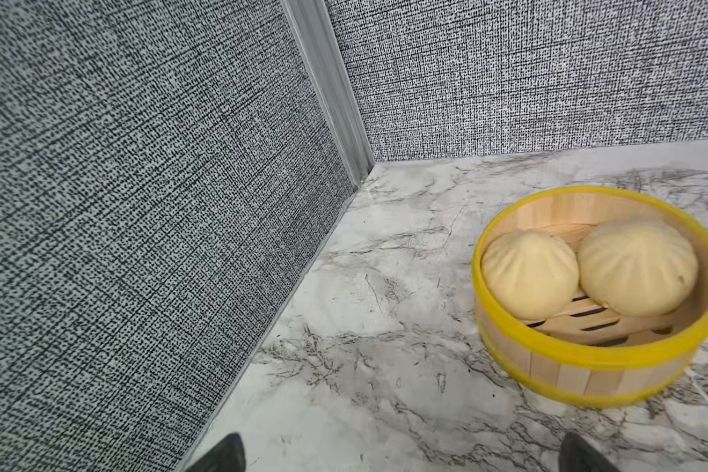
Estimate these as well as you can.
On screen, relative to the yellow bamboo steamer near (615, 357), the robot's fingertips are lower.
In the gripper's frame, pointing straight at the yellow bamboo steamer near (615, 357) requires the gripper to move down.
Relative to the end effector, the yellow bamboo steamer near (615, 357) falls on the right.
